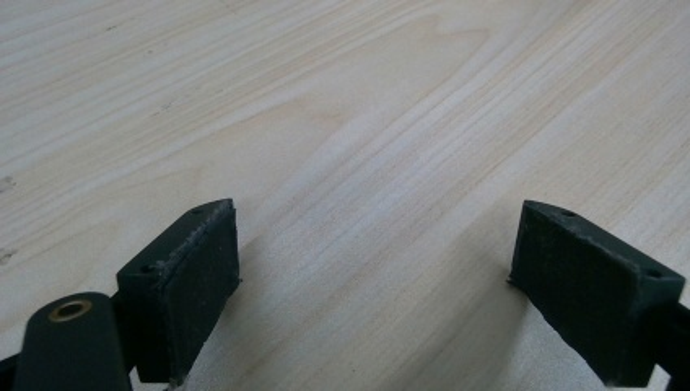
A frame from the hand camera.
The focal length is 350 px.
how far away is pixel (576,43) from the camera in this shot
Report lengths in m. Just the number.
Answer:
0.154
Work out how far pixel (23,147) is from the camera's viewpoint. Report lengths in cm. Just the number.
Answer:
12.9
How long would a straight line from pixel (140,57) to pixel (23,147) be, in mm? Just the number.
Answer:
55
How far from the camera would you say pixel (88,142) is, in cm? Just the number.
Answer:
13.0
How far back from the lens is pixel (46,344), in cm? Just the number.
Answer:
5.2
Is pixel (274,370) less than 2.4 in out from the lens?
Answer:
no
